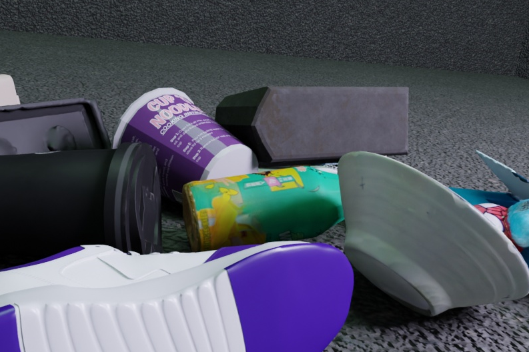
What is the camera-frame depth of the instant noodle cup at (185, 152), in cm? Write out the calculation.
Edges: (144, 93), (241, 174)
Actual size parallel to the image plane: about 13.8 cm
Size in the image = sqrt((241 - 144)^2 + (174 - 93)^2) = 126 px
Focal length: about 610 px
Distance from the camera = focal length * actual size / size in the image = 610 * 13.8 / 126 = 66.8 cm
